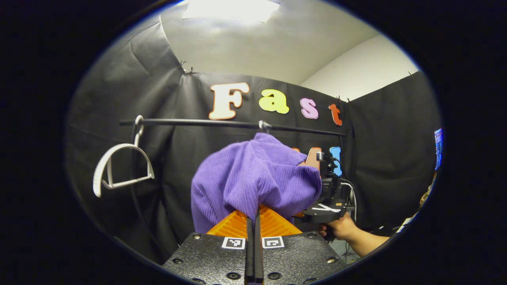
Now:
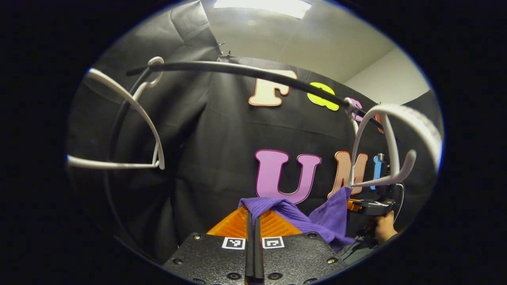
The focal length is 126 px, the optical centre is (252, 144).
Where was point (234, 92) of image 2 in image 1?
[196, 109]
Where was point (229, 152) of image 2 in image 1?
[198, 160]
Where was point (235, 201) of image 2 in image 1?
hidden
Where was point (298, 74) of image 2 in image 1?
[251, 84]
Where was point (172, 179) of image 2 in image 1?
[160, 186]
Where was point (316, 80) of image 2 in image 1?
[269, 86]
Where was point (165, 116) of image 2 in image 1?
[147, 140]
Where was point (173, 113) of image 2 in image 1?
[153, 136]
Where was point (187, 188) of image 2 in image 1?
[173, 191]
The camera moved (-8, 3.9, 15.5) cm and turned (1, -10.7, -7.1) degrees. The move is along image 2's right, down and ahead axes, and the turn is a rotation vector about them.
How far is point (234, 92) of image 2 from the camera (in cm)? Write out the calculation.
Same point in image 1: (196, 109)
Lens distortion: too large to triangulate
Estimated depth ≈ 56.2 cm
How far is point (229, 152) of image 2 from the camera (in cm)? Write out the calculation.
Same point in image 1: (198, 160)
Lens distortion: small
Without the rotation = (198, 160) rotated by (-1, 10.7, 7.1) degrees = (222, 156)
Parallax in x = 222 - 229 = -7 px, too small to triangulate
Estimated depth ≈ 49.4 cm
